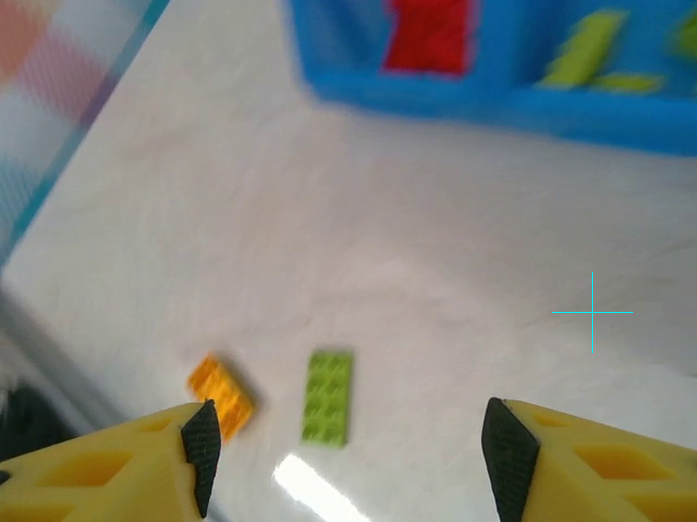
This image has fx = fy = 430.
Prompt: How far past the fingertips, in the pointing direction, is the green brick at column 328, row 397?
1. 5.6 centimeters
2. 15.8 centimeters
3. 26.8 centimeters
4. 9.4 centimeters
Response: 2. 15.8 centimeters

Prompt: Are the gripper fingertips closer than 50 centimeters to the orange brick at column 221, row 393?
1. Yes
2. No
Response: 1. Yes

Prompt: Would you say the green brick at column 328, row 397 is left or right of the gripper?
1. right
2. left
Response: 2. left

